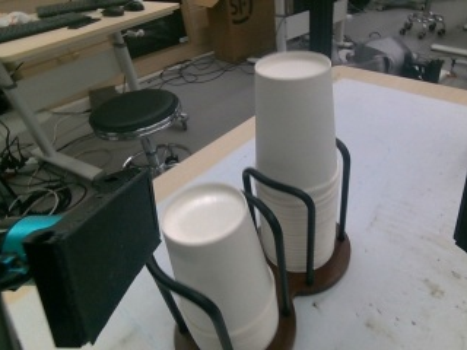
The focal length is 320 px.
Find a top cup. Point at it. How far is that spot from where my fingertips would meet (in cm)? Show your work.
Where the fingertips would meet: at (304, 195), depth ≈ 11.4 cm
Top cup: at (295, 118), depth ≈ 21.5 cm
Ahead = object depth − fingertip depth = 21.5 − 11.4 = 10.1 cm
Right of the fingertips ≈ 0.3 cm
Down from the fingertips ≈ -4.5 cm
Distance = √(ahead² + right² + down²) = √(10.1² + 0.3² + (-4.5)²) = 11.1 cm
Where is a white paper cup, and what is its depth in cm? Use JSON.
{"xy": [218, 261], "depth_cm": 18.6}
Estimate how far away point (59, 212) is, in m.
1.360
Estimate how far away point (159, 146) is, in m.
1.462
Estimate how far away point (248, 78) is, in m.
2.342
